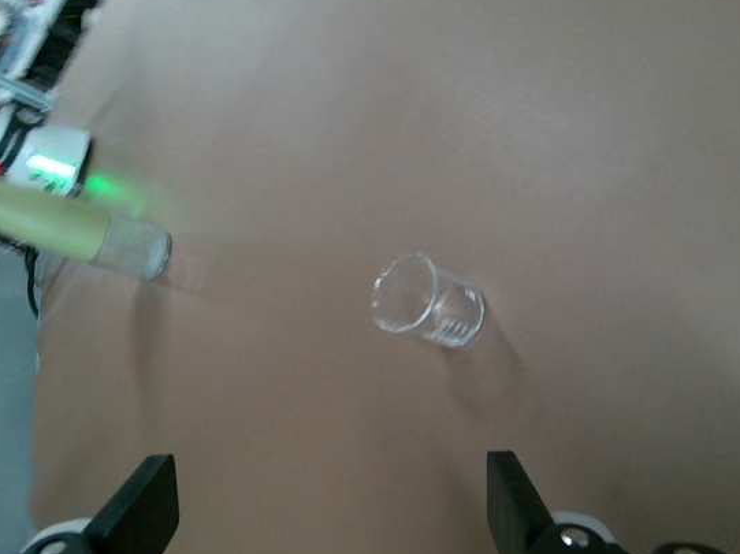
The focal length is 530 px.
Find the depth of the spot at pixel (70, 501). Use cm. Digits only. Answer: 68.9
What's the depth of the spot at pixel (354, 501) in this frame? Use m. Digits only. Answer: 0.376
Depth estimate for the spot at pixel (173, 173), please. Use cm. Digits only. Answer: 77.9
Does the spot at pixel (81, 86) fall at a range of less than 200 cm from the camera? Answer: yes
